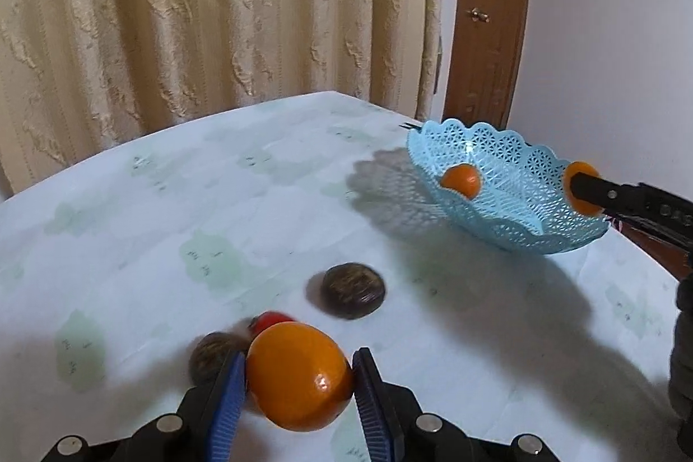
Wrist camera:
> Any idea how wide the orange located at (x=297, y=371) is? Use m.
0.035 m
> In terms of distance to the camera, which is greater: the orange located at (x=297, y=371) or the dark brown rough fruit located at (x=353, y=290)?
the dark brown rough fruit
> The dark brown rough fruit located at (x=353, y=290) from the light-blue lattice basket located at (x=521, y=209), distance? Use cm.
23.7 cm
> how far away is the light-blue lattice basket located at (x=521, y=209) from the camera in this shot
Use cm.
30.8 cm
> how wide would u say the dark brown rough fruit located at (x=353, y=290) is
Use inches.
1.6 in
